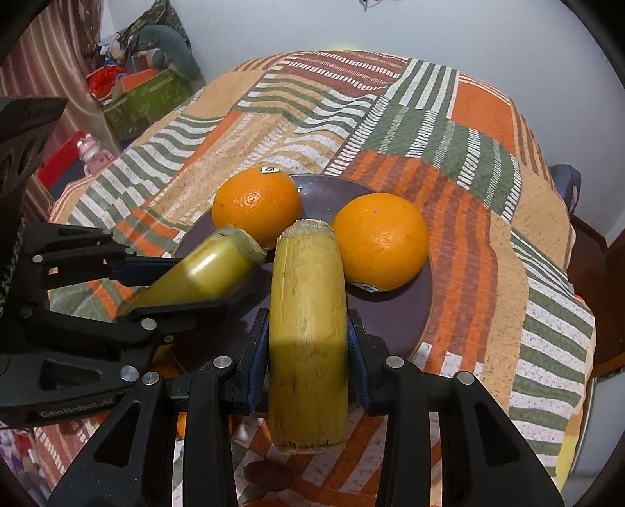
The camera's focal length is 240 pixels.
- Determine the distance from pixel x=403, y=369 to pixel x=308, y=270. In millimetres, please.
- Close to 57 millimetres.
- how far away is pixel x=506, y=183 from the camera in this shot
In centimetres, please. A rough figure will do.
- Pixel x=506, y=183 sits about 20 centimetres away.
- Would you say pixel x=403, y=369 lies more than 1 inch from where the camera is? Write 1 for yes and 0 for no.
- 1
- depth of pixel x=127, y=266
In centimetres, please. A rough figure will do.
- 11 centimetres or so.
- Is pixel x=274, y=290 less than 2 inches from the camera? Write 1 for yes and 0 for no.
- 0
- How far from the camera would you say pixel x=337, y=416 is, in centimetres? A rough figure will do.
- Somewhere near 8 centimetres.
